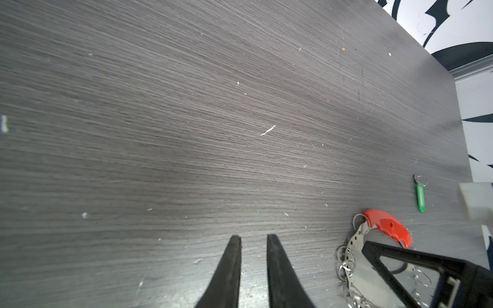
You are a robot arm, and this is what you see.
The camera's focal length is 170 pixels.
[request] Which way, and how far, should the hand shift sideways to be centered on the curved red segment at pixel <387, 223>? Measure in mm.
[reply] Right 196 millimetres.
[request] Approach-axis distance from fingertips to the green key tag at pixel <420, 185>, please. Measure in mm.
[reply] ~197 millimetres.
[request] Could you tell me how far to the left or right the green key tag at pixel <420, 185> is from the fingers? Measure in mm.
[reply] Right 318 millimetres.
